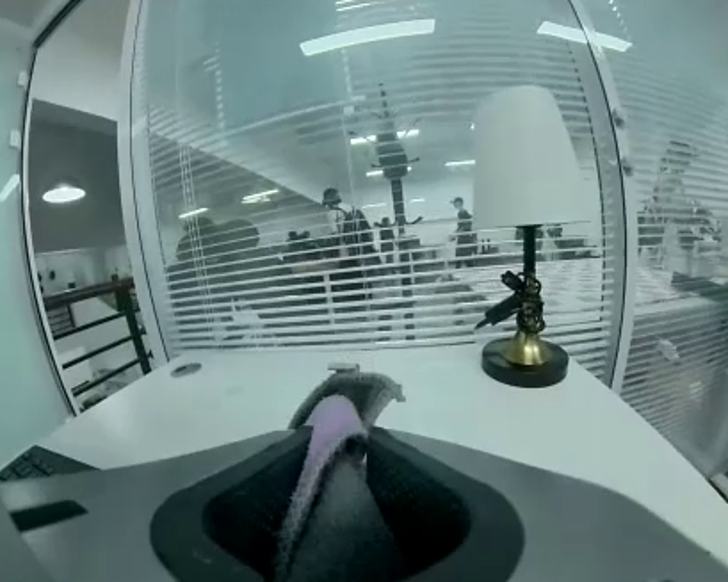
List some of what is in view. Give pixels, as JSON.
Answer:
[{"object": "purple cloth", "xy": [331, 436]}, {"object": "table lamp", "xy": [529, 225]}]

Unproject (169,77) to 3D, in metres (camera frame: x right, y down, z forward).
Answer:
(-0.473, -0.546, 0.471)

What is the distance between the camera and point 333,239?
51.0 centimetres

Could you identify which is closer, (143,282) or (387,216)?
(387,216)

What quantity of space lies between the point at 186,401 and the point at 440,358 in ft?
1.398

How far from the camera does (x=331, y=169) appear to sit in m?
0.487

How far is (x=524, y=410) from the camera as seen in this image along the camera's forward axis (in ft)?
0.926

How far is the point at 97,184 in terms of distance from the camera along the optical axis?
244.1 centimetres

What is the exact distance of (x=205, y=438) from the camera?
271 millimetres

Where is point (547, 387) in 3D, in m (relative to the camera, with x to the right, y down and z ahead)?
(0.247, 0.126, 0.315)

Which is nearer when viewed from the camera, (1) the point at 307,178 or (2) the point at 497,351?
(2) the point at 497,351

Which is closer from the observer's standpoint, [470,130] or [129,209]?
[470,130]

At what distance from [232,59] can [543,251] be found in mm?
769

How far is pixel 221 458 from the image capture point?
0.220 ft

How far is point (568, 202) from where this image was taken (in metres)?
0.258

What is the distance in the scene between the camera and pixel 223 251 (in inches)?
21.42

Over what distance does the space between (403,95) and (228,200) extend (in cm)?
41.2

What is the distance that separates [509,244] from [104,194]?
4.480m
